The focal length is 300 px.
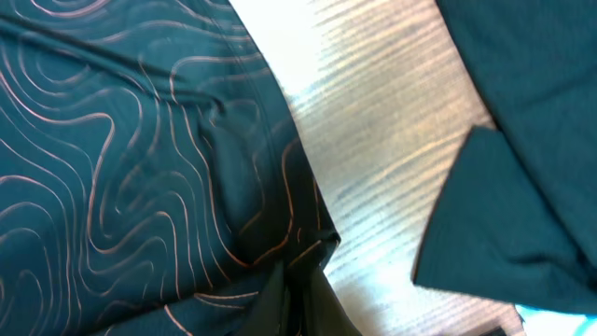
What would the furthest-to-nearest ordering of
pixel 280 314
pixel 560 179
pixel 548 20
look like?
pixel 560 179
pixel 548 20
pixel 280 314

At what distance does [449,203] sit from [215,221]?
0.209m

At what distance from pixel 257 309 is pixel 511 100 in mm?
263

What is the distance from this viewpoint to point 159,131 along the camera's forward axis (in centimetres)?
25.4

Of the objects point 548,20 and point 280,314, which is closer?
point 280,314

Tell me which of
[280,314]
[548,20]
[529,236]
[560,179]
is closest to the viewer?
[280,314]

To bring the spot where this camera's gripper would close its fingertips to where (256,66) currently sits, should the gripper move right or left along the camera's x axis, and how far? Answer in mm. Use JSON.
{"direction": "left", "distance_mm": 32}

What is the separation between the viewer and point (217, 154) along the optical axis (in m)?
0.255

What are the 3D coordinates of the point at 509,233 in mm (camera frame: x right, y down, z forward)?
(192, 60, 269)

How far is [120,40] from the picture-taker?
0.238m

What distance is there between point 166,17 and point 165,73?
43 millimetres

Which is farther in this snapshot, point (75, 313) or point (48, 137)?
point (75, 313)

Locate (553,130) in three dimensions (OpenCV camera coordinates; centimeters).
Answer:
(20.3, -2.9, 23.6)

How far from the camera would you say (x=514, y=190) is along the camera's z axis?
0.262 m

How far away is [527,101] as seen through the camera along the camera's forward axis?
235mm

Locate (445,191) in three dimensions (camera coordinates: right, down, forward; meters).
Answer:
(0.132, 0.022, 0.266)

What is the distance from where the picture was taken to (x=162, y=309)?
0.286 m

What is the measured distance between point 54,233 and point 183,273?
121mm

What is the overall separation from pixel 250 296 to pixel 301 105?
0.181 m

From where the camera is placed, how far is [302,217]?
268mm

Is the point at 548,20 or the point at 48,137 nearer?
the point at 548,20

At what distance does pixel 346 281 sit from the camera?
28.6 cm

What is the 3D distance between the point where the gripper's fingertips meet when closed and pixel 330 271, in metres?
0.201

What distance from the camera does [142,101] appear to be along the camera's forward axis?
0.815 feet

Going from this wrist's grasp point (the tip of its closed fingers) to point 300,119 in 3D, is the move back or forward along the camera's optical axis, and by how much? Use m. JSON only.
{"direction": "forward", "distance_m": 0.159}

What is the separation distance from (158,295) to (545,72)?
1.239ft

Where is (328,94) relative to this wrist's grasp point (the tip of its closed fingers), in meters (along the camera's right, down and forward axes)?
(0.027, -0.094, 0.155)
